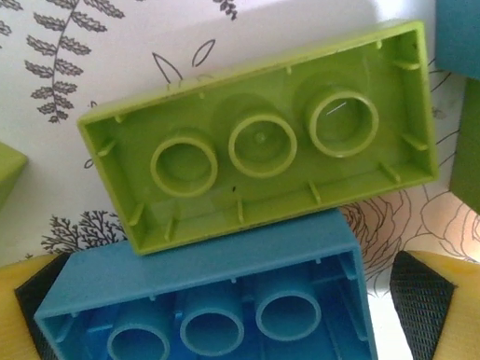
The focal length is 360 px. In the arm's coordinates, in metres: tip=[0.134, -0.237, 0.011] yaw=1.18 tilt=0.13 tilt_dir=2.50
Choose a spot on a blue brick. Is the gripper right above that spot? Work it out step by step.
Blue brick: at (285, 281)
Spot straight below the gripper: (232, 269)
Offset right in the image ≈ 0.010 m
Offset up in the image ≈ 0.010 m, ignoring height (the point only appears below the landing spot because of the viewpoint)
Image right, in the arm's axes = (cos(yaw), sin(yaw)) = (cos(1.18), sin(1.18)) = (0.381, 0.925)
Image up, in the arm's axes = (-sin(yaw), cos(yaw)) = (-0.925, 0.381)
Move = offset right · image right + offset up · image up = 0.010 · (0.381, 0.925) + 0.010 · (-0.925, 0.381) = (-0.005, 0.013) m
New position = tip + move = (0.134, -0.237) + (-0.005, 0.013) = (0.129, -0.224) m
Length of the move = √((-0.005)² + 0.013²) = 0.014 m
Lined up (within 0.02 m)? 0.014 < 0.02, so yes
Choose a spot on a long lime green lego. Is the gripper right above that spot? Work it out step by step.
Long lime green lego: at (290, 135)
Spot straight below the gripper: (232, 269)
Offset right in the image ≈ 0.011 m
Offset up in the image ≈ 0.040 m
Image right, in the arm's axes = (cos(yaw), sin(yaw)) = (cos(1.18), sin(1.18)) = (0.381, 0.925)
Image up, in the arm's axes = (-sin(yaw), cos(yaw)) = (-0.925, 0.381)
Move = offset right · image right + offset up · image up = 0.011 · (0.381, 0.925) + 0.040 · (-0.925, 0.381) = (-0.033, 0.025) m
New position = tip + move = (0.134, -0.237) + (-0.033, 0.025) = (0.101, -0.212) m
Length of the move = √((-0.033)² + 0.025²) = 0.041 m
Lined up (within 0.02 m)? 0.041 ≥ 0.02, so no
